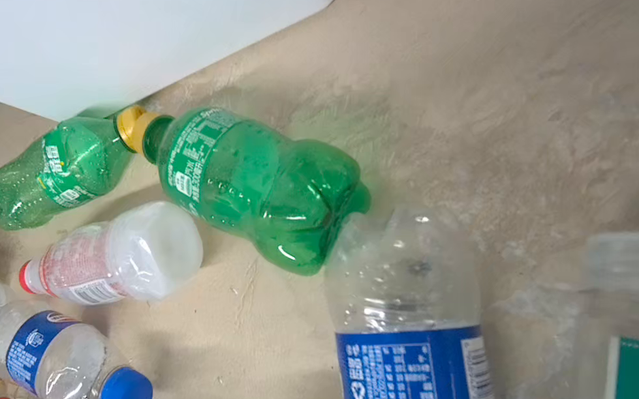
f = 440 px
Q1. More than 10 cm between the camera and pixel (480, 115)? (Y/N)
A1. Y

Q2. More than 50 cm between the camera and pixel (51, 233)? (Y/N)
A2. N

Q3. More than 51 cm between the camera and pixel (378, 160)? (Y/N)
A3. N

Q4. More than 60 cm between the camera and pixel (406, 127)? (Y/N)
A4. N

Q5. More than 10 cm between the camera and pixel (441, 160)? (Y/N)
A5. Y

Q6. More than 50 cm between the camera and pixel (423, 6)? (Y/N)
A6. N

